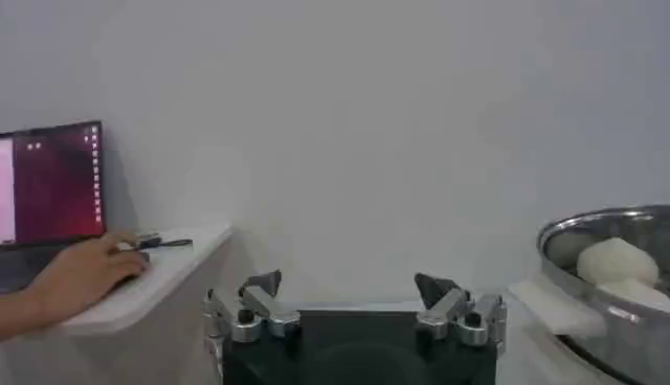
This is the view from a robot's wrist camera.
Comparing how far point x=124, y=290 and point x=176, y=17 are from the camera, the farther is point x=176, y=17.
Of point x=548, y=36 and point x=206, y=179, the one nearer the lens is point x=548, y=36.
Between point x=129, y=132 and point x=548, y=36, the distance is 82.3 centimeters.
